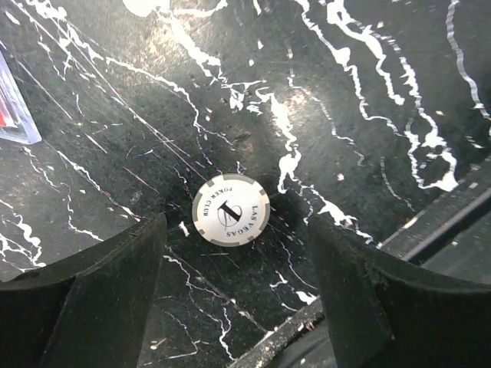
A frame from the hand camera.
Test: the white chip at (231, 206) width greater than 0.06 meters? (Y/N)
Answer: N
